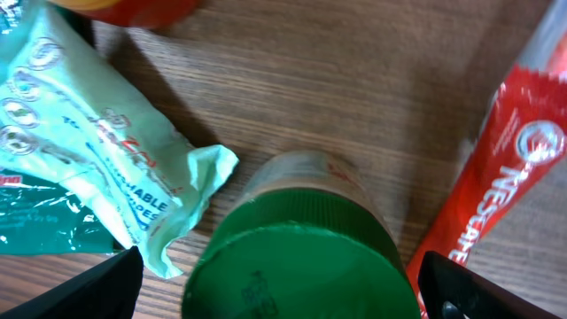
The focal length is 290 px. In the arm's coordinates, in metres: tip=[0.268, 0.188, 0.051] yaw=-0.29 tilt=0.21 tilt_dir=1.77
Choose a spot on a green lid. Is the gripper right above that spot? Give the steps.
Green lid: at (301, 267)
Spot straight below the gripper: (280, 264)
Offset right in the image ≈ 0.007 m
Offset up in the image ≈ 0.015 m
Image right, in the arm's axes = (cos(yaw), sin(yaw)) = (cos(-0.29), sin(-0.29)) = (0.958, -0.286)
Image up, in the arm's axes = (-sin(yaw), cos(yaw)) = (0.286, 0.958)
Move = offset right * image right + offset up * image up = 0.007 * (0.958, -0.286) + 0.015 * (0.286, 0.958) = (0.011, 0.012) m
New position = tip + move = (0.268, 0.188) + (0.011, 0.012) = (0.279, 0.200) m
Length of the move = sqrt(0.011^2 + 0.012^2) = 0.016 m
Lined up (within 0.02 m)? 0.016 < 0.02, so yes
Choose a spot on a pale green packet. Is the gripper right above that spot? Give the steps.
Pale green packet: at (98, 151)
Spot straight below the gripper: (280, 264)
Offset right in the image ≈ -0.081 m
Offset up in the image ≈ 0.029 m
Image right, in the arm's axes = (cos(yaw), sin(yaw)) = (cos(-0.29), sin(-0.29)) = (0.958, -0.286)
Image up, in the arm's axes = (-sin(yaw), cos(yaw)) = (0.286, 0.958)
Move = offset right * image right + offset up * image up = -0.081 * (0.958, -0.286) + 0.029 * (0.286, 0.958) = (-0.069, 0.051) m
New position = tip + move = (0.268, 0.188) + (-0.069, 0.051) = (0.199, 0.239) m
Length of the move = sqrt((-0.069)^2 + 0.051^2) = 0.086 m
Lined up (within 0.02 m)? 0.086 >= 0.02, so no
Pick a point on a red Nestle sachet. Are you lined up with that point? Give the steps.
Red Nestle sachet: at (500, 178)
Spot straight below the gripper: (280, 264)
Offset right in the image ≈ 0.082 m
Offset up in the image ≈ 0.023 m
Image right, in the arm's axes = (cos(yaw), sin(yaw)) = (cos(-0.29), sin(-0.29)) = (0.958, -0.286)
Image up, in the arm's axes = (-sin(yaw), cos(yaw)) = (0.286, 0.958)
Move = offset right * image right + offset up * image up = 0.082 * (0.958, -0.286) + 0.023 * (0.286, 0.958) = (0.085, -0.001) m
New position = tip + move = (0.268, 0.188) + (0.085, -0.001) = (0.353, 0.187) m
Length of the move = sqrt(0.085^2 + (-0.001)^2) = 0.085 m
Lined up (within 0.02 m)? 0.085 >= 0.02, so no
